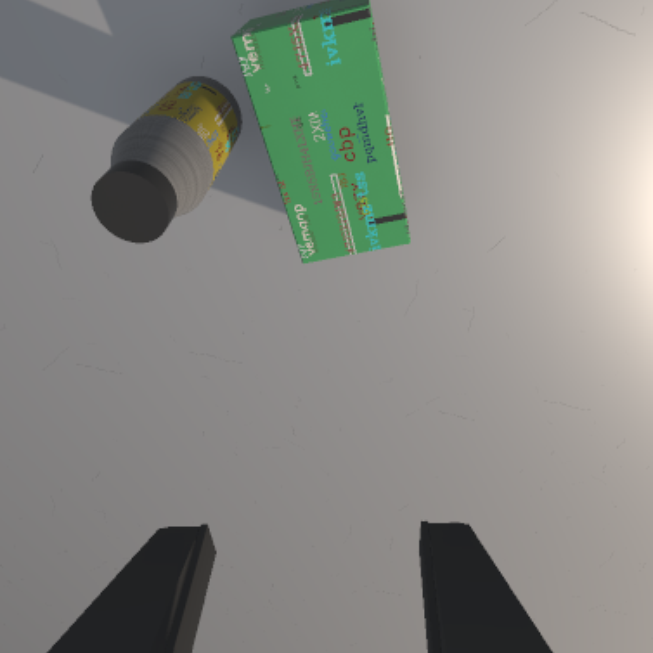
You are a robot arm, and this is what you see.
What's the distance from my viewpoint to the spot at pixel <458, 271>?
Around 39.5 centimetres.
Depth estimate for the spot at pixel <226, 139>, please.
Around 30.7 centimetres.
Please report the distance between the lens and the spot at pixel <333, 109>.
Around 28.4 centimetres.
Distance between the spot at pixel <333, 109> and the spot at pixel <480, 132> please
Around 10.7 centimetres.
Is the bottle at <167, 160> nearer to the camera than the box at <326, 125>, or the other way round?
The bottle.
From the bottle at <167, 160>, how far is the box at <326, 125>?
Around 8.4 centimetres.
